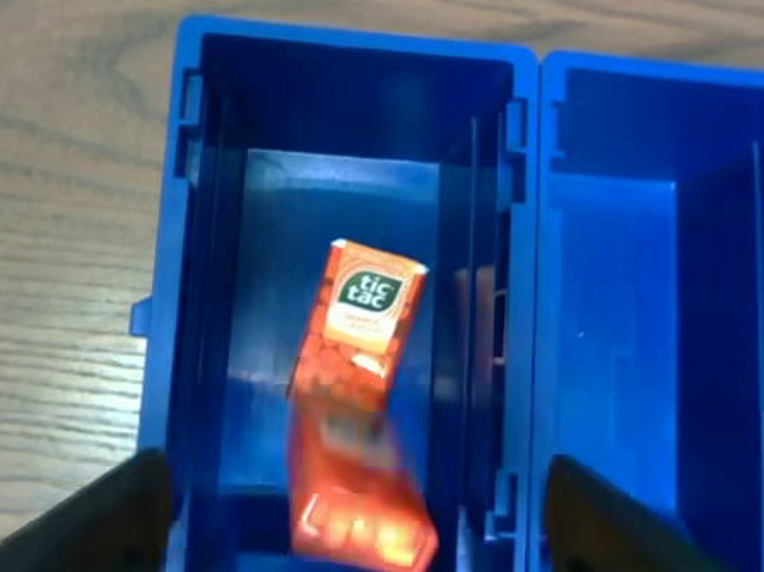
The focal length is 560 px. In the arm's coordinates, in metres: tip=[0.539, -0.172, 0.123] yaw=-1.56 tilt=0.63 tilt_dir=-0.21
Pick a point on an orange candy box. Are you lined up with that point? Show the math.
Orange candy box: pixel (368, 303)
Going straight down, the gripper lands at: (324, 436)
Offset right in the image ≈ 0.015 m
Offset up in the image ≈ 0.044 m
Image right, in the arm's axes = (cos(yaw), sin(yaw)) = (cos(-1.56), sin(-1.56)) = (0.011, -1.000)
Image up, in the arm's axes = (-sin(yaw), cos(yaw)) = (1.000, 0.011)
Move = offset right × image right + offset up × image up = 0.015 × (0.011, -1.000) + 0.044 × (1.000, 0.011) = (0.044, -0.015) m
Target = tip + move = (0.539, -0.172) + (0.044, -0.015) = (0.583, -0.187) m
Length of the move = √(0.044² + (-0.015)²) = 0.046 m
Lined up (within 0.02 m)? 0.046 ≥ 0.02, so no
